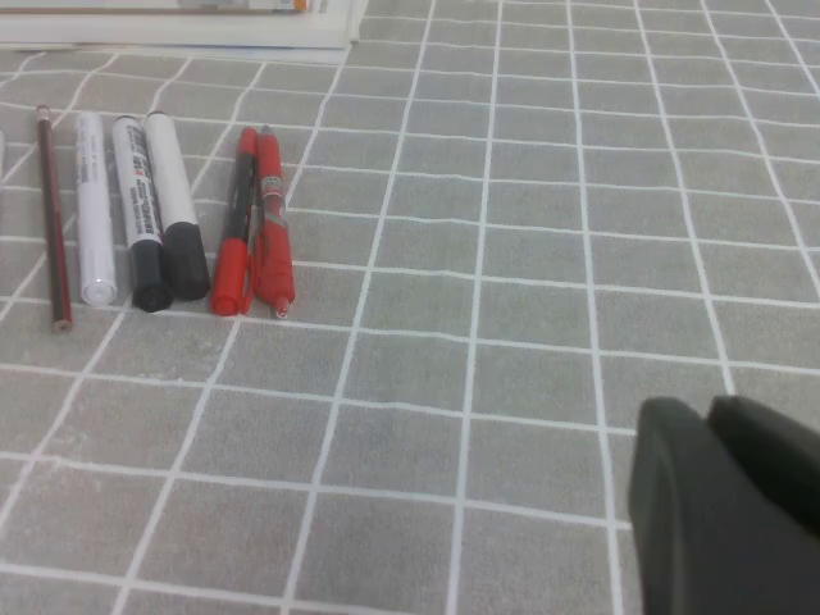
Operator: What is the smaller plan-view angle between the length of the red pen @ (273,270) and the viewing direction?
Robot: 11°
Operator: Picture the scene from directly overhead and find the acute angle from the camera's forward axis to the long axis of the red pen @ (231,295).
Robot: 4°
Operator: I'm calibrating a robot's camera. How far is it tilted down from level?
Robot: 42°
